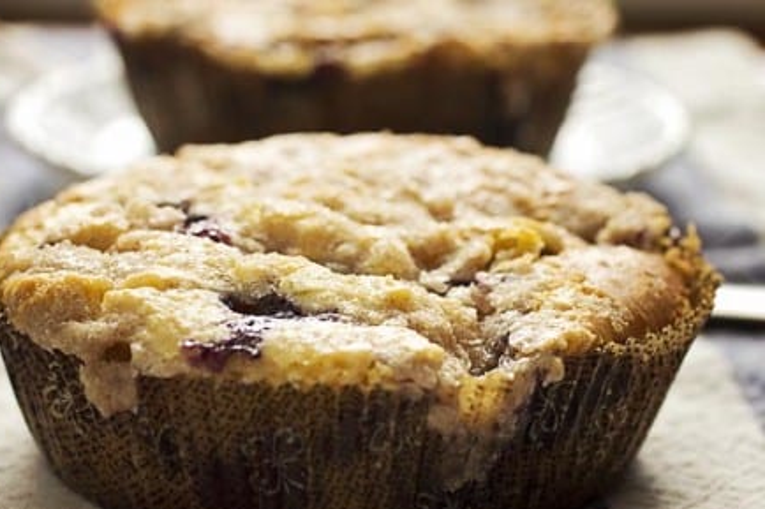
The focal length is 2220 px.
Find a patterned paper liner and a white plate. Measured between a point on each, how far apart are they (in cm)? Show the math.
Patterned paper liner: pixel (341, 446), depth ≈ 44.9 cm
White plate: pixel (118, 136), depth ≈ 72.0 cm
Difference across the image ≈ 10.8 cm
Depth difference = 72.0 - 44.9 = 27.1 cm
Distance = √(difference across the image² + depth difference²) = √(10.8² + 27.1²) = 29.2 cm
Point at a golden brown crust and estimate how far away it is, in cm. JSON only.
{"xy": [341, 266], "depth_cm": 48.5}
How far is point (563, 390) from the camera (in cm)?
45.6
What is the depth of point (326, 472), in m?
0.453
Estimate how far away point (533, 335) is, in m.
0.457
